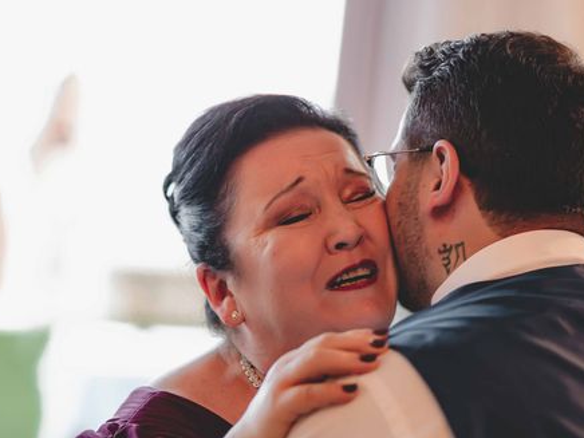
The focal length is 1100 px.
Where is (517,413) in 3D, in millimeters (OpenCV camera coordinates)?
(207, 178, 999)

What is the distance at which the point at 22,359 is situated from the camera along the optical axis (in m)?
1.38

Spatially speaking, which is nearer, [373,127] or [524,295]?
[524,295]

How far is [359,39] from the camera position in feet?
6.76

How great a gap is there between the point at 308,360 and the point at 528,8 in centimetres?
137

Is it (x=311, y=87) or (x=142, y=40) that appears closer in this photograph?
(x=142, y=40)

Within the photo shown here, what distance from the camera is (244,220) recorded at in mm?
1568

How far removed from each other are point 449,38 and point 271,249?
2.68 feet

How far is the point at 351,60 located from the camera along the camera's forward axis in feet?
6.68

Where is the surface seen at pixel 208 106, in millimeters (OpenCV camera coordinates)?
(-126, -169, 1666)

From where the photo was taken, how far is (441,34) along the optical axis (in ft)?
7.08

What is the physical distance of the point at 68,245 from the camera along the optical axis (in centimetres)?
147

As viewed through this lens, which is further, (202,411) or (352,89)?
(352,89)

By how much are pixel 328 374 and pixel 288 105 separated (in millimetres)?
665

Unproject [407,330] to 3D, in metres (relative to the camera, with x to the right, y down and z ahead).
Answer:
(0.12, 0.11, 1.09)

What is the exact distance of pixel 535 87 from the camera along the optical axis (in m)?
1.26

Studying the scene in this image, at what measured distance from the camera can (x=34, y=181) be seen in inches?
56.1

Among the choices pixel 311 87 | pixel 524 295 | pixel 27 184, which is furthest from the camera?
pixel 311 87

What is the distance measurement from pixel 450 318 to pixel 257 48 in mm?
819

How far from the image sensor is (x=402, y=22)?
2162 millimetres

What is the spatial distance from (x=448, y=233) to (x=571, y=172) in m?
0.16

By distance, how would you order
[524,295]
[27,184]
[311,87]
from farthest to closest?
[311,87], [27,184], [524,295]

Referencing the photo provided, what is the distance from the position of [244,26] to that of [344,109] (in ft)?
1.11
